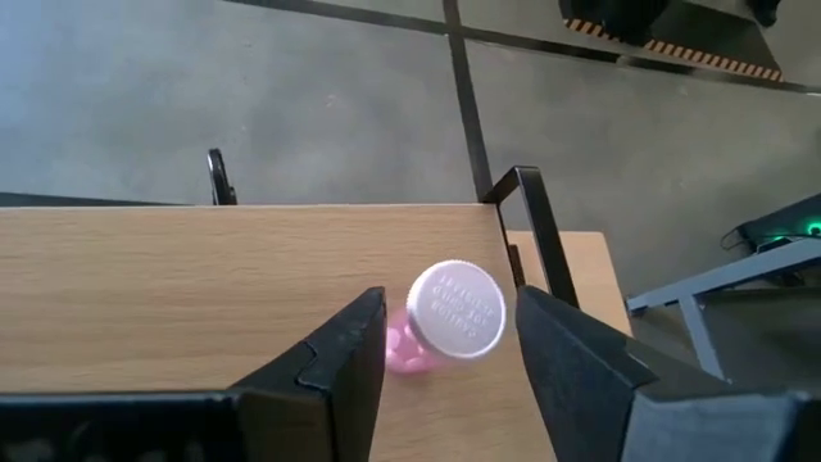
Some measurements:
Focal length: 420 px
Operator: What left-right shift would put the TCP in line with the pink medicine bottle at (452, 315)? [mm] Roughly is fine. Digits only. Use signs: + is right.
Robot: -2
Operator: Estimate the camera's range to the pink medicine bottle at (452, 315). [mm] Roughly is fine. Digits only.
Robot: 106
